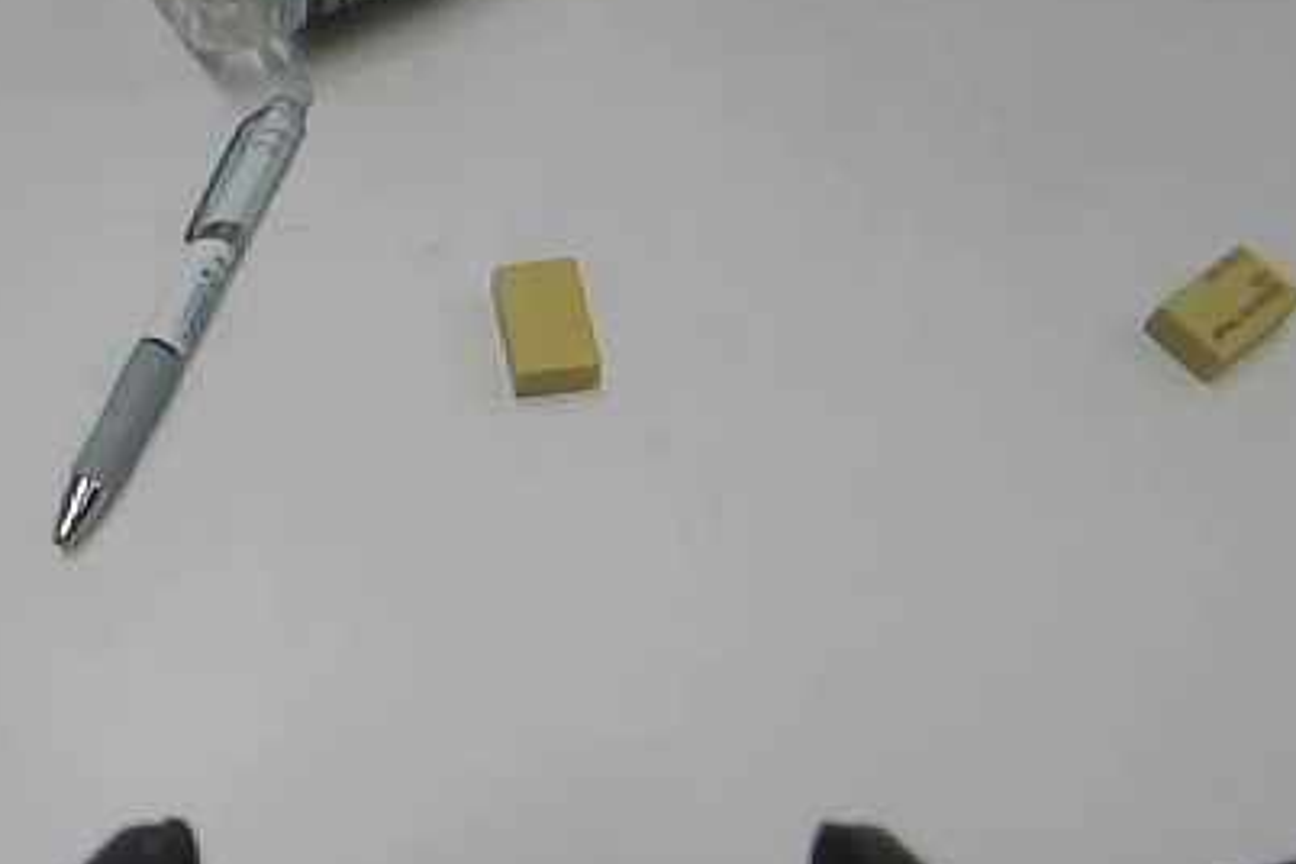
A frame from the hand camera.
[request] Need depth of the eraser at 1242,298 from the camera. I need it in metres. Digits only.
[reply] 0.397
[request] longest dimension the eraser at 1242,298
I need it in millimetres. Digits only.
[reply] 35
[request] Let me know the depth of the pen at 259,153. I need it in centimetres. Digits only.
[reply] 41.2
